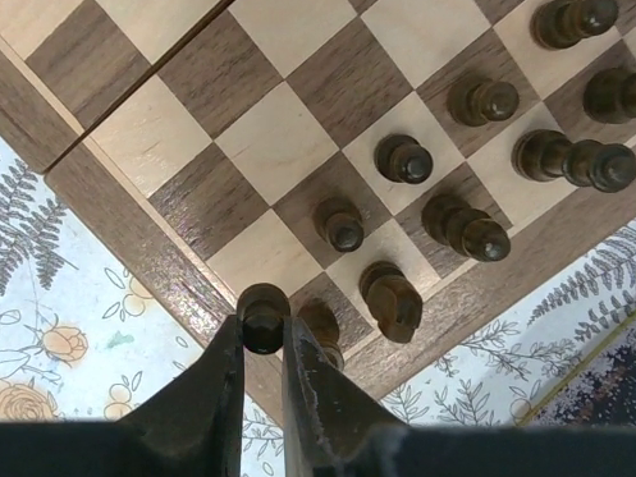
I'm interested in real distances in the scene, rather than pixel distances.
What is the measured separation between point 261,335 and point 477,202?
10.2cm

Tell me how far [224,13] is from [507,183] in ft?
0.362

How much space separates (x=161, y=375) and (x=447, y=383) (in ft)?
0.402

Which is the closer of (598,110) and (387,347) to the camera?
(598,110)

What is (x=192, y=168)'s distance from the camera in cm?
18.6

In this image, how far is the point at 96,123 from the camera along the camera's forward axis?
0.592 ft

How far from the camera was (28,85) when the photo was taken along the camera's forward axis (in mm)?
176

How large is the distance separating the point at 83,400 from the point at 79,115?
12.5 centimetres

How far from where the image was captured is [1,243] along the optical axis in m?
0.212

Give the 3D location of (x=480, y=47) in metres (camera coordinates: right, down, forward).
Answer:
(0.052, -0.061, 0.185)

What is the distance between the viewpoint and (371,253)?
19.9 centimetres

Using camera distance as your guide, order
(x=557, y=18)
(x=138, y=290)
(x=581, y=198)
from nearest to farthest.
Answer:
1. (x=557, y=18)
2. (x=581, y=198)
3. (x=138, y=290)

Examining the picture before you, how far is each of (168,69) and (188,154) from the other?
2.8 centimetres

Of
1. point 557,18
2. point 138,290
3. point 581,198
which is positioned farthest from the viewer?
point 138,290

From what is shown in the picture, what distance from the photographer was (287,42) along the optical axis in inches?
7.07

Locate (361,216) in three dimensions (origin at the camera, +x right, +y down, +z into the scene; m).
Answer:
(0.014, -0.007, 0.194)

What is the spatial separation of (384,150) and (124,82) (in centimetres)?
8.8

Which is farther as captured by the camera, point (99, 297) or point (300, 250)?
point (99, 297)

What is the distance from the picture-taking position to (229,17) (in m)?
0.176

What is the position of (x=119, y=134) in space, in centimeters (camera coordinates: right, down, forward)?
(-6.7, -3.5, 18.2)

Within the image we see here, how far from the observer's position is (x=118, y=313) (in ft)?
0.731

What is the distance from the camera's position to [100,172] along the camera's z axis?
0.184 metres

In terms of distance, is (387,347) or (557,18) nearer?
(557,18)
